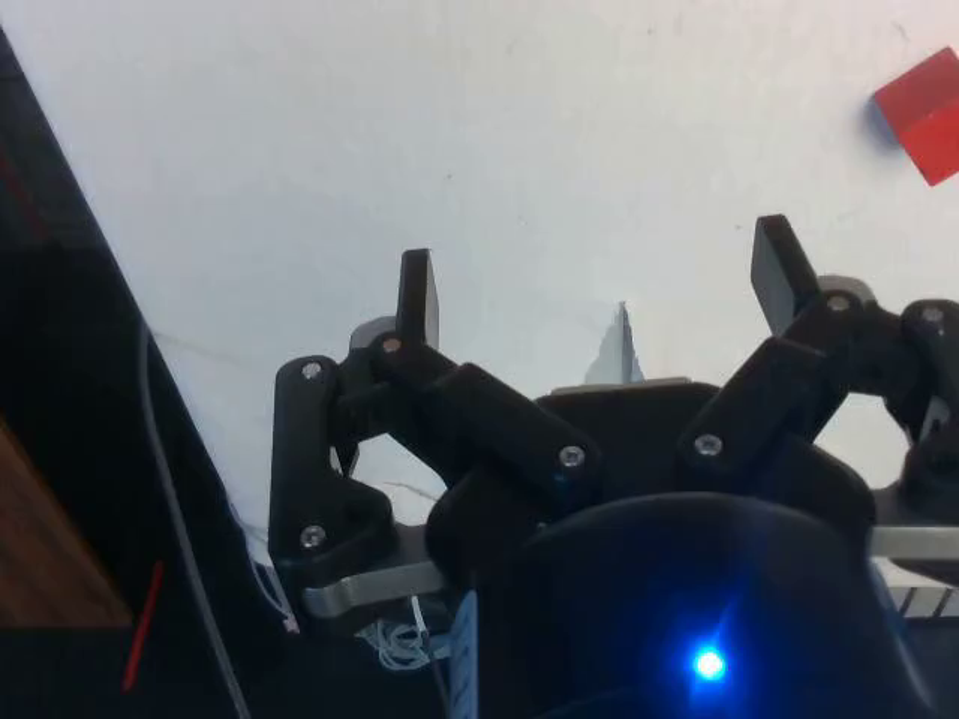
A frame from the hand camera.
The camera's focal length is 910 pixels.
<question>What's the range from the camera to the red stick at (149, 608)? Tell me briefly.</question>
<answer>Its depth is about 116.2 cm.</answer>
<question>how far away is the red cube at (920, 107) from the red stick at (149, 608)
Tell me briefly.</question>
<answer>Close to 102.7 cm.</answer>
